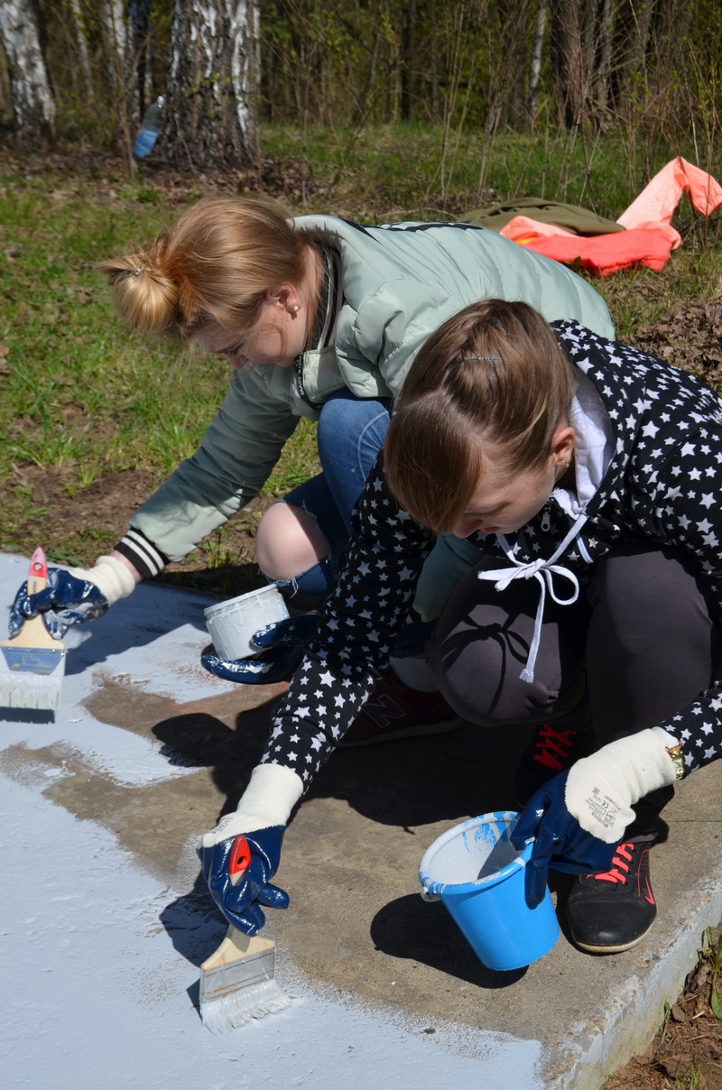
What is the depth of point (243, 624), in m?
2.207
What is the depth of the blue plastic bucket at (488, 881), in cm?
151.2
